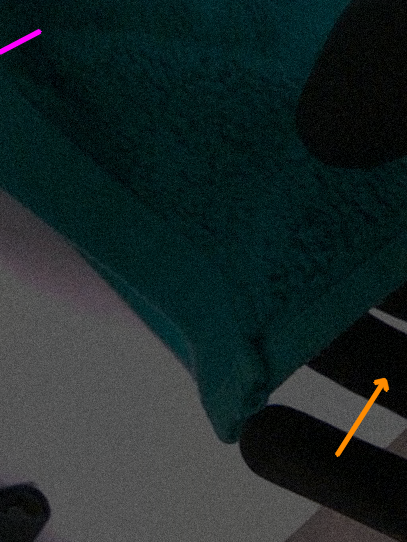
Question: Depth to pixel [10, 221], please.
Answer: 206 millimeters

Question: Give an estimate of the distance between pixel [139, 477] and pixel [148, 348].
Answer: 100 millimeters

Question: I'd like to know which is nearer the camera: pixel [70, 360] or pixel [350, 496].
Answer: Pixel [350, 496]

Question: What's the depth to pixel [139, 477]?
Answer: 348 millimeters

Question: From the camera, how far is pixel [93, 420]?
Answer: 293 millimeters

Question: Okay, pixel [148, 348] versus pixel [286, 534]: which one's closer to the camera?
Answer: Pixel [148, 348]

